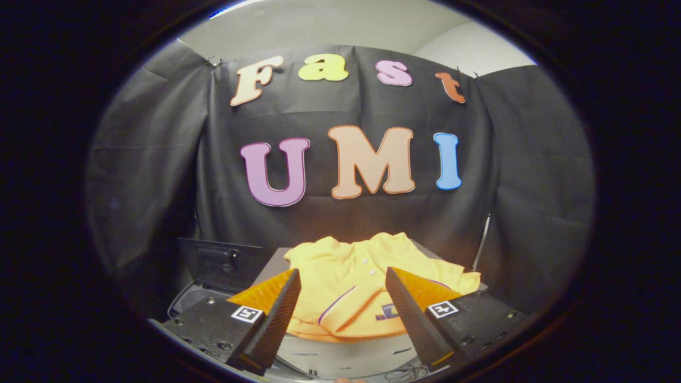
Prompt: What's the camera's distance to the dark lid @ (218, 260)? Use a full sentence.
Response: In this image, the depth of the dark lid @ (218, 260) is roughly 39.7 centimeters.

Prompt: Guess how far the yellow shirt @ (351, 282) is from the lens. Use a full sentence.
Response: The yellow shirt @ (351, 282) is at a depth of 23.6 centimeters.

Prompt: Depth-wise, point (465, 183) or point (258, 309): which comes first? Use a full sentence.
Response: Of point (258, 309) and point (465, 183), the one nearer the lens is point (258, 309).

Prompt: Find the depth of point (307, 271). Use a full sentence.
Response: The photo places point (307, 271) at a depth of 26.9 centimeters.

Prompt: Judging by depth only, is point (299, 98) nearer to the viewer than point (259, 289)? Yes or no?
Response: No

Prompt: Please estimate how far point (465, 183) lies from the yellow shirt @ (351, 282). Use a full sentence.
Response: The real-world distance between point (465, 183) and the yellow shirt @ (351, 282) is approximately 76.3 centimeters.

